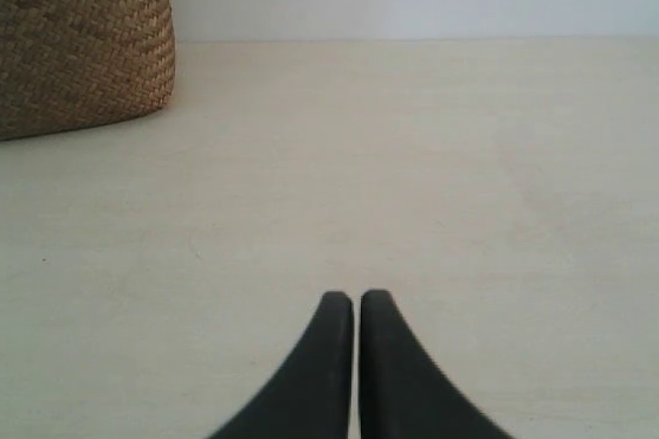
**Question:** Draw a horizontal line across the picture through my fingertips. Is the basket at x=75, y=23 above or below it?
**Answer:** above

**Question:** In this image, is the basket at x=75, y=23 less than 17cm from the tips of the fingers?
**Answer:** no

